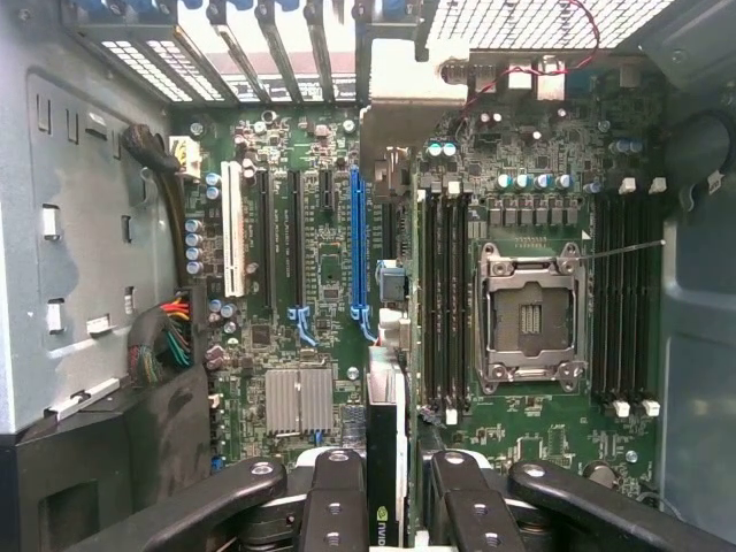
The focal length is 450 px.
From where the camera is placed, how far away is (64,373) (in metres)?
0.188

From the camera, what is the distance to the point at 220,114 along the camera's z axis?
0.972 ft

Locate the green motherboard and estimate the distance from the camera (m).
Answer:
(311, 265), 0.303 m

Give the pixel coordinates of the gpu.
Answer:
(385, 380)

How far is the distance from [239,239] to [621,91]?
0.271m

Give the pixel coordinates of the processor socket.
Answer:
(529, 317)

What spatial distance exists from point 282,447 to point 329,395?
5.1 centimetres

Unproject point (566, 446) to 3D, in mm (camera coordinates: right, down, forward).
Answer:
(139, 116, 314)

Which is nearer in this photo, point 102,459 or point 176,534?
point 176,534

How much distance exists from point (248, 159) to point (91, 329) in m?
0.141

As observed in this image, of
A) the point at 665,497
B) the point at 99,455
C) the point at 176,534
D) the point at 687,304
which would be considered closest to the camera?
the point at 176,534

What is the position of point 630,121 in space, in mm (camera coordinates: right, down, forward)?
(177, -108, 301)

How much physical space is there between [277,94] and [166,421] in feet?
0.655

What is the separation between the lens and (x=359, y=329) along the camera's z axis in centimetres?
30.6

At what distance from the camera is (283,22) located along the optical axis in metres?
0.191

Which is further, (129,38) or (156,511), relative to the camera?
(129,38)

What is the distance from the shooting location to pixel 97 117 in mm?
215

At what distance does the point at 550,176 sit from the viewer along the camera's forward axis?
0.302 metres

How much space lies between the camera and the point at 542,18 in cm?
22.6

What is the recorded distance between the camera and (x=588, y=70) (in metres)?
0.288
